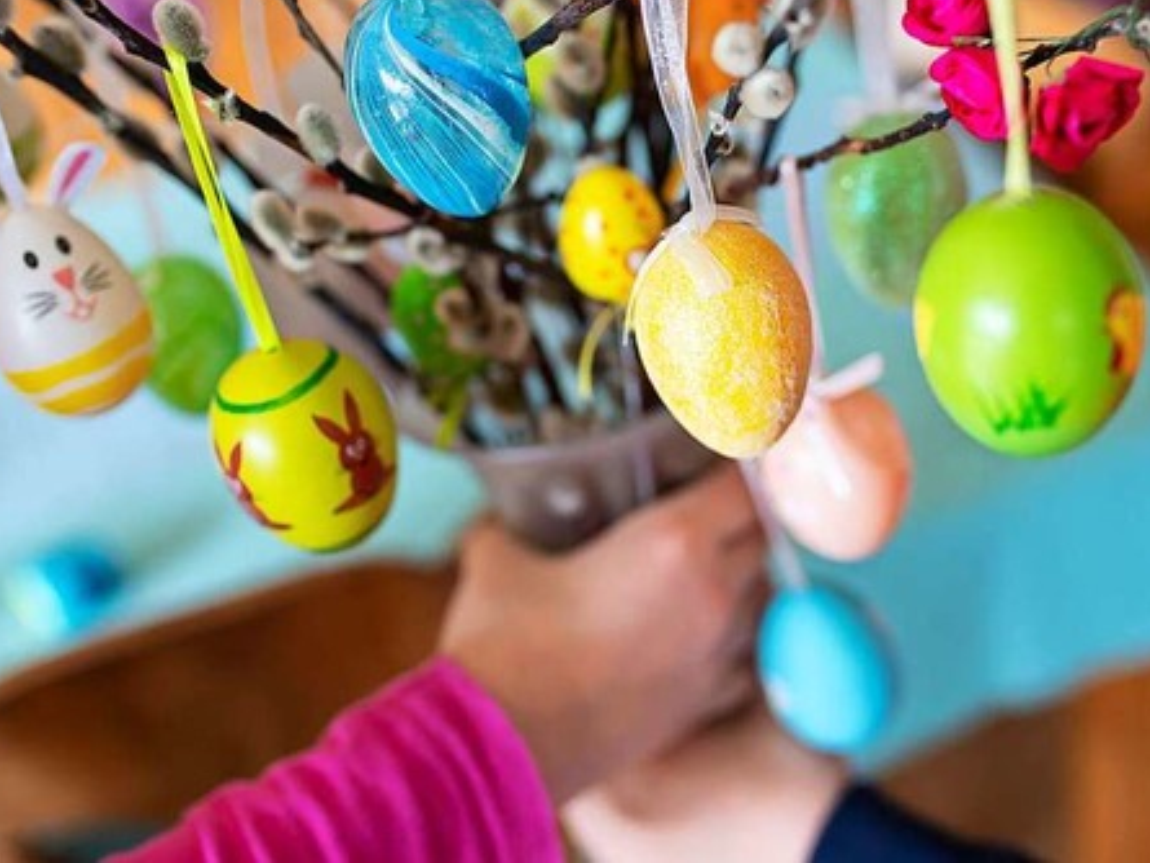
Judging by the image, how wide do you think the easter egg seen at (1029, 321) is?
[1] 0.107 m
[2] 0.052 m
[2] 0.052 m
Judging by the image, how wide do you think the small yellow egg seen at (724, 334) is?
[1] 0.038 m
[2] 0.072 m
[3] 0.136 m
[1] 0.038 m
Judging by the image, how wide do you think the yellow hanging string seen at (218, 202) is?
0.005 m
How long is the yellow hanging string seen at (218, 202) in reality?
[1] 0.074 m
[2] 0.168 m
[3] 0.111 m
[1] 0.074 m
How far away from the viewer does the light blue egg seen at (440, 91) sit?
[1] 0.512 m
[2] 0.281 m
[1] 0.512 m
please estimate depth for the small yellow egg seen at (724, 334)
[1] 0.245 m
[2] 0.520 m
[2] 0.520 m
